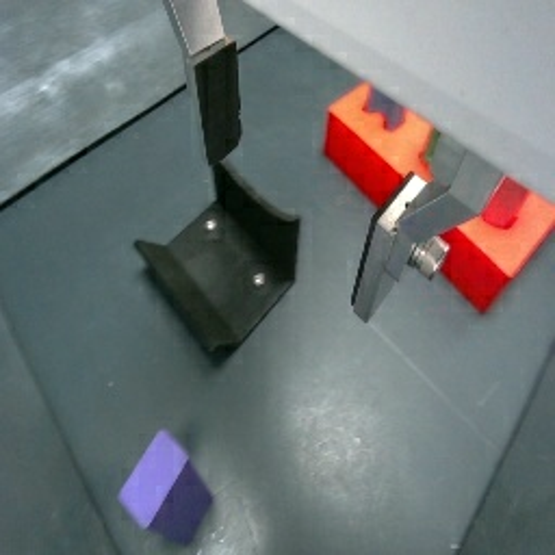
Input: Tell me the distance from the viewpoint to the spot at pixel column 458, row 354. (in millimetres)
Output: About 314 millimetres.
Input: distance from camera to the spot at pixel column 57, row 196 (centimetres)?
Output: About 40.4 centimetres.
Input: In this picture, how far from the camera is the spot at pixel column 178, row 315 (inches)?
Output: About 13.1 inches.
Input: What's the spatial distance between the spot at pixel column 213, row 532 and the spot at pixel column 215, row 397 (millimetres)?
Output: About 79 millimetres.
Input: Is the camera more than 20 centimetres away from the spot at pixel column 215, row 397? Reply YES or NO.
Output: YES.
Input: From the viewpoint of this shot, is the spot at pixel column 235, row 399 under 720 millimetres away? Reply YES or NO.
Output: YES.
